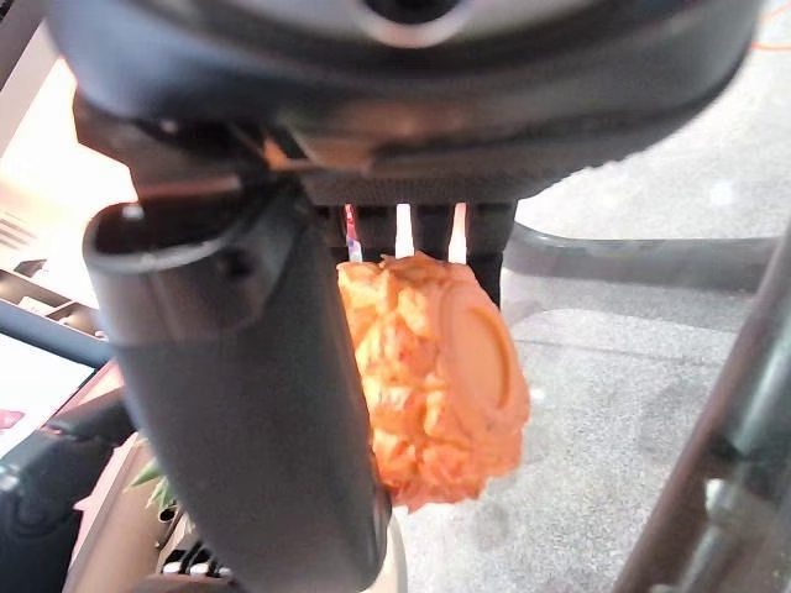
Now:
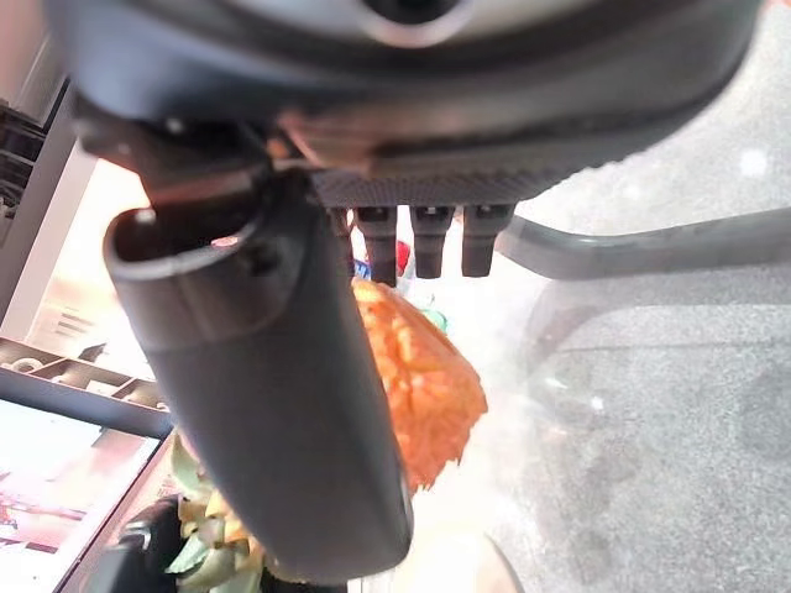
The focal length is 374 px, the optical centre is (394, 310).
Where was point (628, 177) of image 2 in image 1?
[596, 185]
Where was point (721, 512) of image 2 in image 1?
[607, 502]
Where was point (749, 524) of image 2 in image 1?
[628, 516]
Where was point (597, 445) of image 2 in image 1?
hidden
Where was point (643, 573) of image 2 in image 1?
[532, 546]
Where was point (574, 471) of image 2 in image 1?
hidden
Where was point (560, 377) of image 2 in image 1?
hidden
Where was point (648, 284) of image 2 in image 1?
[591, 290]
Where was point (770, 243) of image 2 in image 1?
[702, 270]
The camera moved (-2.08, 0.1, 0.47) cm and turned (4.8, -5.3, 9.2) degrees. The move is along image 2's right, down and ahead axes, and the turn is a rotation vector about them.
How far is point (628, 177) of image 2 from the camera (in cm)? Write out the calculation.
Same point in image 1: (596, 185)
Lens distortion: small
With the camera's turn undone = (596, 185) rotated by (-4.8, 5.3, -9.2) degrees = (615, 179)
Disparity in x = 615 - 628 = -13 px
Pixels from centre = 615 - 394 = 221 px
Depth = (focal length * move right - pixels from centre * move ahead) / disparity = (374 * (-2.08) - 221 * 0.47) / (-13) = (-777.92 - 103.87) / (-13) = -881.79 / (-13) = 67.8 cm
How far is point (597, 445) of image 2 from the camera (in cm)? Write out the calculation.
Same point in image 1: hidden, so can't triangulate
Estimated depth ≈ 56.2 cm
